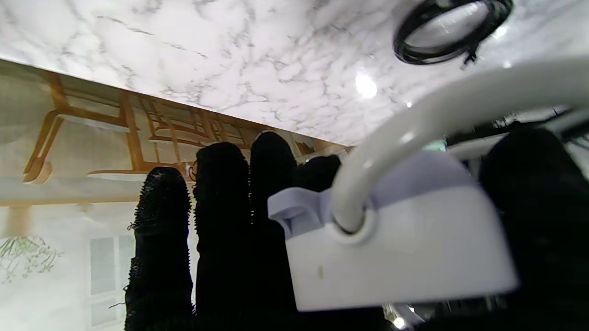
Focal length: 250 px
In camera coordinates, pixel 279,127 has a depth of 25 inches.
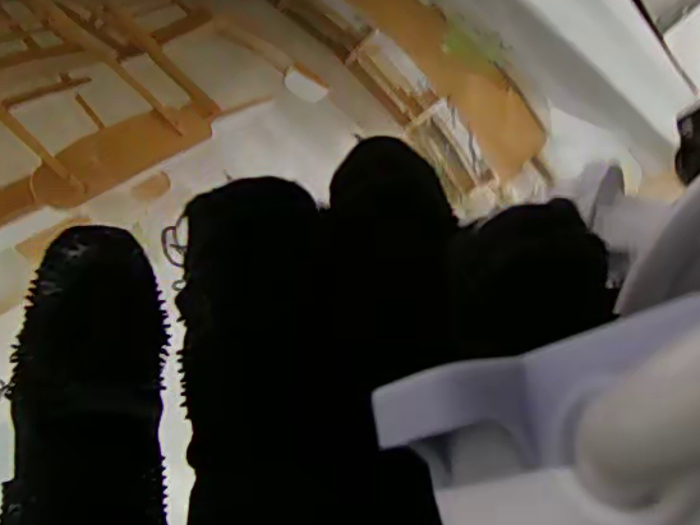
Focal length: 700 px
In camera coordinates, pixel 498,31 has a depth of 43 inches.
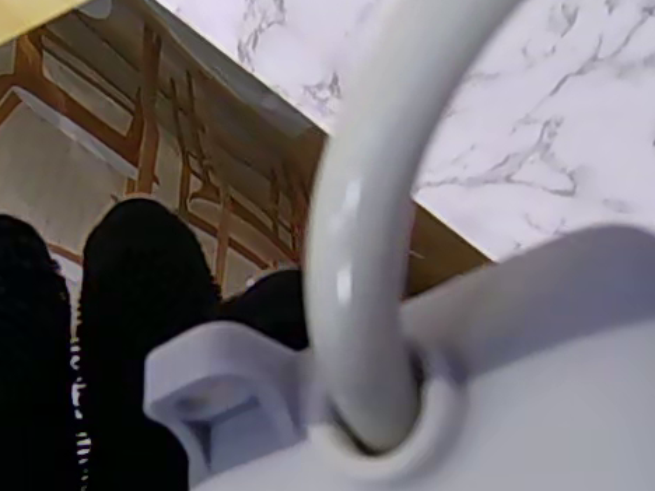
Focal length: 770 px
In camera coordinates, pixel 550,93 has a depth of 18 inches.
